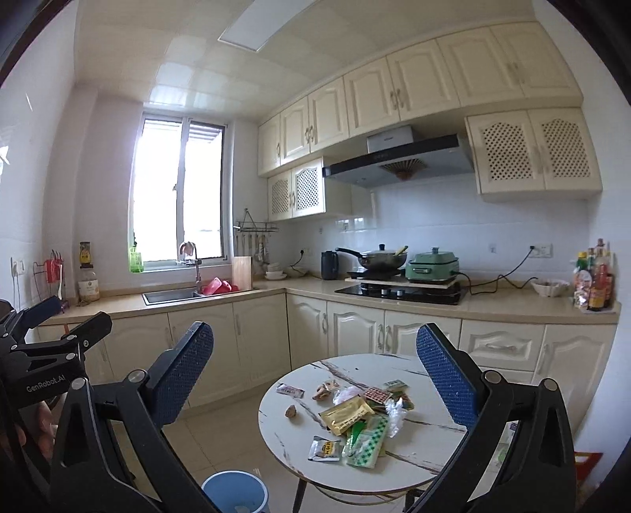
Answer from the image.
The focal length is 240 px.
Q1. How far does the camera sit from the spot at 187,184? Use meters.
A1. About 2.01m.

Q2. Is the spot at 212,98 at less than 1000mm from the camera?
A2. No.

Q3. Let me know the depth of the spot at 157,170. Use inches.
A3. About 70in.

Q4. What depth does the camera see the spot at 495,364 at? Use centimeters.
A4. About 80cm.

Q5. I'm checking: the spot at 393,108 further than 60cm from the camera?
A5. Yes.

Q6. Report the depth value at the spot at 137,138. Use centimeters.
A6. About 156cm.

